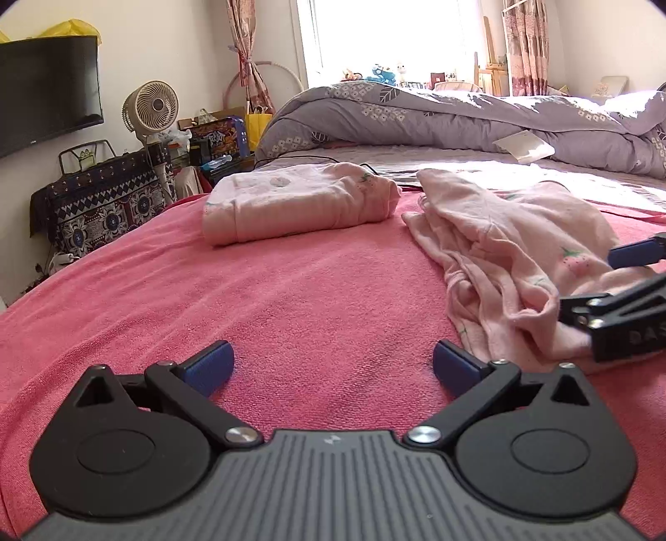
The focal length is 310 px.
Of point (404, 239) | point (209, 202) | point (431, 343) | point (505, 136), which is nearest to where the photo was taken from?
point (431, 343)

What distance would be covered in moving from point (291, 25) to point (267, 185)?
8.043ft

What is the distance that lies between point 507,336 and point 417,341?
4.9 cm

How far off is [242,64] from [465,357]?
2681mm

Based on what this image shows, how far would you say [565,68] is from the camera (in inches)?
60.44

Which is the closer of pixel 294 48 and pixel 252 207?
pixel 252 207

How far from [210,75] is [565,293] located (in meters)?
2.752

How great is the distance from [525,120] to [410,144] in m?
0.401

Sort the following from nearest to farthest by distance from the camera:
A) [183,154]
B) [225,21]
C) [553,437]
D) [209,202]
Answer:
[553,437] < [209,202] < [183,154] < [225,21]

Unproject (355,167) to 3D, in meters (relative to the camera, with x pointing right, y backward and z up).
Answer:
(0.025, -0.354, 0.122)

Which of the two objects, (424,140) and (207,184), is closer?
(424,140)

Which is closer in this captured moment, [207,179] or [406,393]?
[406,393]

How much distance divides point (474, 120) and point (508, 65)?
59.84 inches

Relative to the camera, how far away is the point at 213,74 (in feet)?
6.825

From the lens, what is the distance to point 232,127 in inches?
71.80

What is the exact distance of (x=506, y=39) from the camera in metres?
1.520

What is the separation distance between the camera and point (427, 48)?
92.70 inches

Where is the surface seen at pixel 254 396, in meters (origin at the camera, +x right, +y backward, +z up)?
(-0.037, -0.131, -0.058)

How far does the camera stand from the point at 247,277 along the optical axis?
9.42 inches

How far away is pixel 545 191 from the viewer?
10.72 inches

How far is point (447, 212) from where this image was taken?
0.232 meters

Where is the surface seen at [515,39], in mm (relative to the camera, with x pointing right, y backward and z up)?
(1302, -1487, 1668)

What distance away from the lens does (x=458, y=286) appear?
177mm
